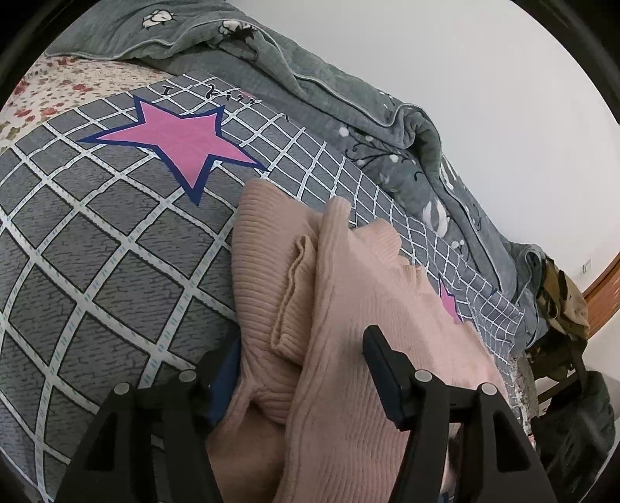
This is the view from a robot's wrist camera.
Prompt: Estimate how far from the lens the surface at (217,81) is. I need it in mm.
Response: 258 mm.

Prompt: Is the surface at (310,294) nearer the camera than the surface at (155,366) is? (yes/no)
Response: No.

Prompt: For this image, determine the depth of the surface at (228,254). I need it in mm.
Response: 136 mm.

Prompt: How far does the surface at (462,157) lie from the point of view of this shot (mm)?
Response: 672 mm.

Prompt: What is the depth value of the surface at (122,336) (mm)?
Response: 76 mm.

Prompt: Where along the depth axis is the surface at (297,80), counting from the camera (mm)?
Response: 321 mm.

